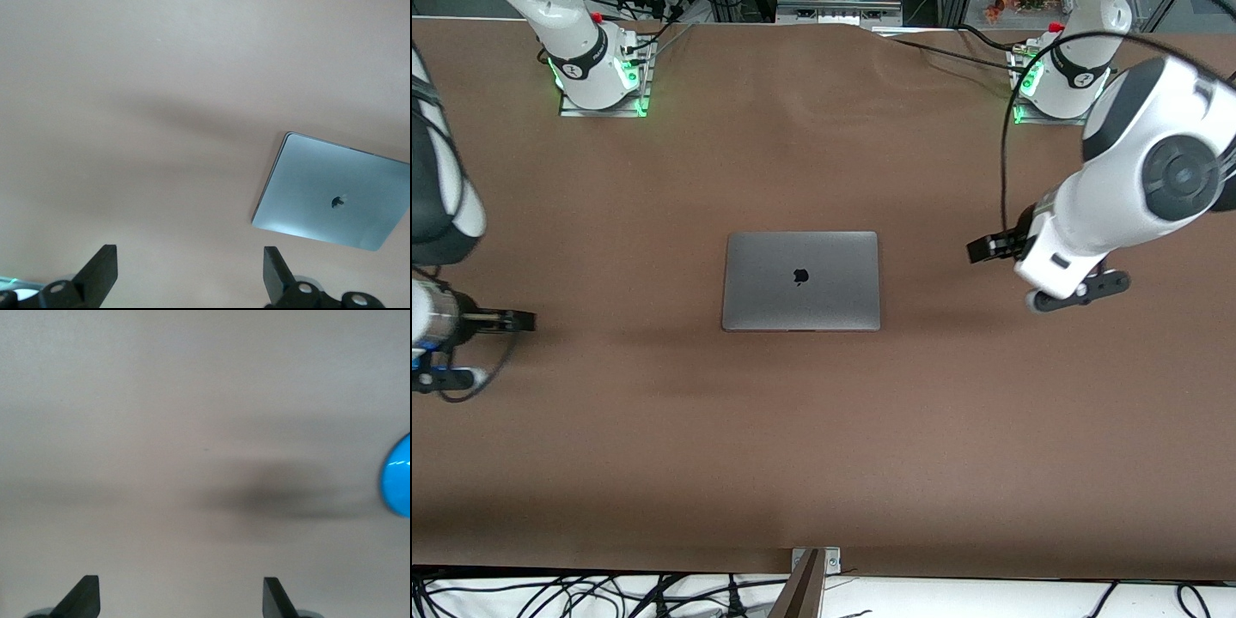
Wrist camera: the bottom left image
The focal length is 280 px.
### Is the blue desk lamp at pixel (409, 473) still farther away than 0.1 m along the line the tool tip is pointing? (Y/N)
Y

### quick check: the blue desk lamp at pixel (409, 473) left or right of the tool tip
Right, as far as I can tell.

